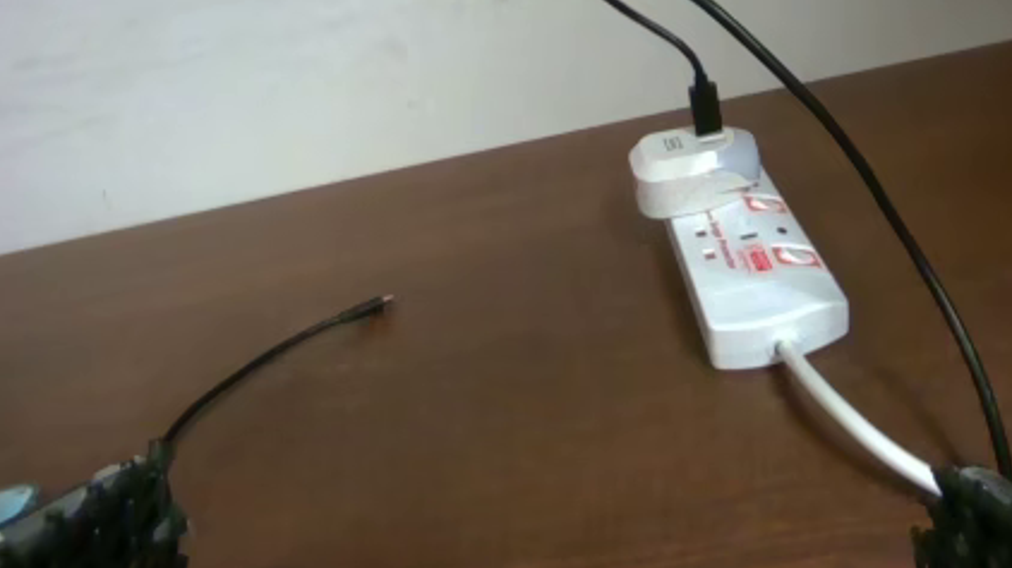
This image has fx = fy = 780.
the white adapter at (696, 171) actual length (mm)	69
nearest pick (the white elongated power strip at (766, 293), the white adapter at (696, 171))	white elongated power strip
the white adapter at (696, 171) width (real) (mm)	48
